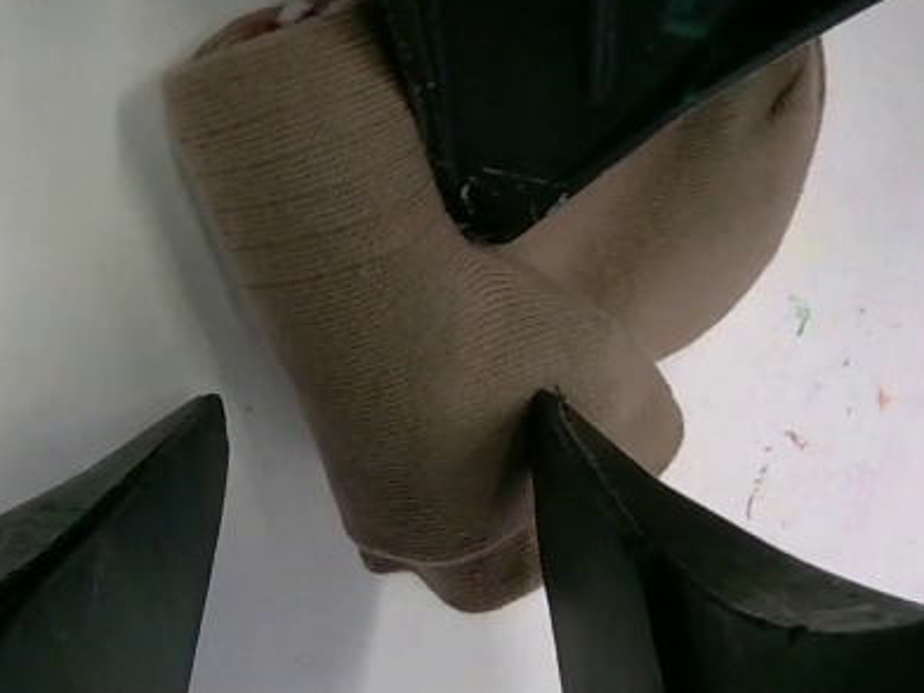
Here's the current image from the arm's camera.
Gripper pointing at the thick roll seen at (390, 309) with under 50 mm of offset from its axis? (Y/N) Y
